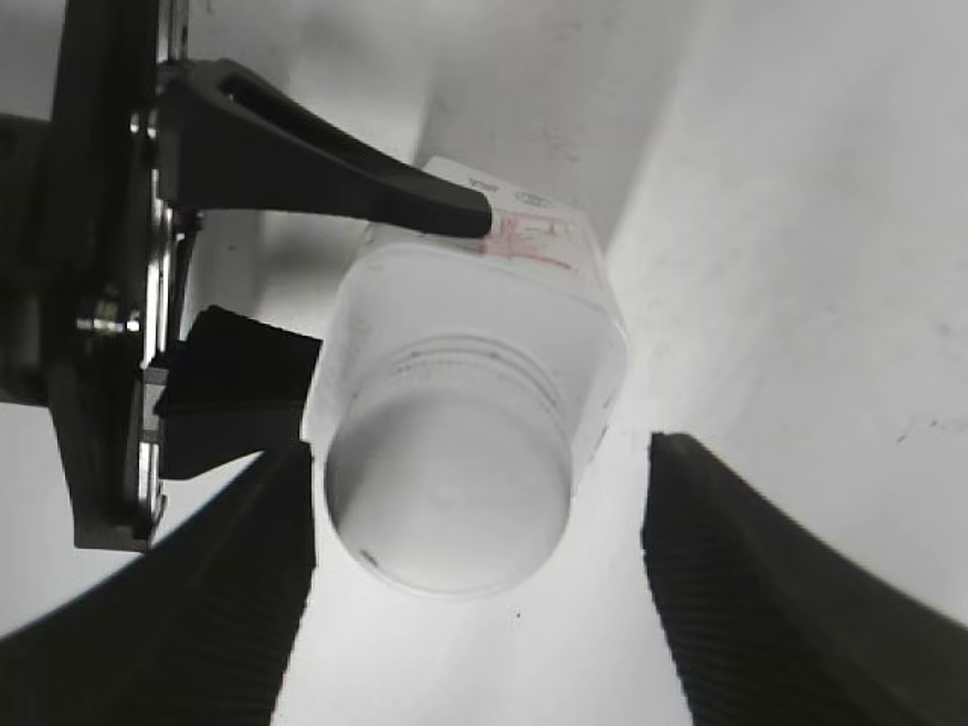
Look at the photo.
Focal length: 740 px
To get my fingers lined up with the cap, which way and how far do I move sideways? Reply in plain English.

0.5 cm to the left, roughly.

